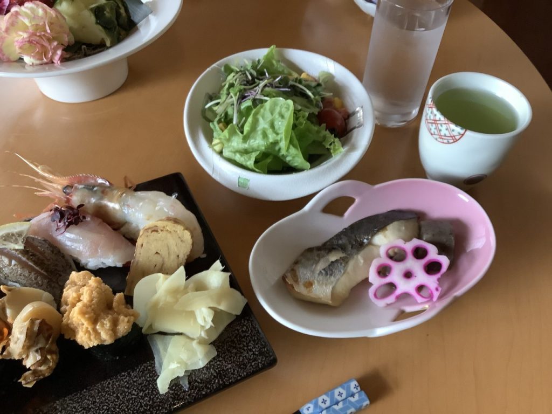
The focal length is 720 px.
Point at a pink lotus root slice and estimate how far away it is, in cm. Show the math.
Pixel: (407, 272)
Edges: (368, 290), (447, 259)
Apparent size = sqrt((447 - 368)**2 + (290 - 259)**2) = 85 px
Real size ~ 5.9 cm
Distance from the camera = focal length * real size / apparent size = 720 * 5.9 / 85 = 50.0 cm
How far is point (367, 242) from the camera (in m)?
0.513
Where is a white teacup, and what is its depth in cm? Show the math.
Pixel: (461, 142)
Edges: (434, 179), (504, 82)
Apparent size = sqrt((504 - 434)**2 + (179 - 82)**2) = 120 px
Real size ~ 9.0 cm
Distance from the camera = focal length * real size / apparent size = 720 * 9.0 / 120 = 54.0 cm
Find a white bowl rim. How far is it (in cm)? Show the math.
Pixel: (293, 175)
Edges: (184, 117), (367, 146)
Apparent size = sqrt((367 - 184)**2 + (146 - 117)**2) = 185 px
Real size ~ 14.1 cm
Distance from the camera = focal length * real size / apparent size = 720 * 14.1 / 185 = 54.9 cm
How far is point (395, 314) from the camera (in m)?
0.490
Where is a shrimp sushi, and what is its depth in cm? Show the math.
Pixel: (115, 204)
Edges: (22, 174), (201, 233)
Apparent size = sqrt((201 - 22)**2 + (233 - 174)**2) = 188 px
Real size ~ 14.3 cm
Distance from the camera = focal length * real size / apparent size = 720 * 14.3 / 188 = 54.8 cm
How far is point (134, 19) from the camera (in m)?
0.649
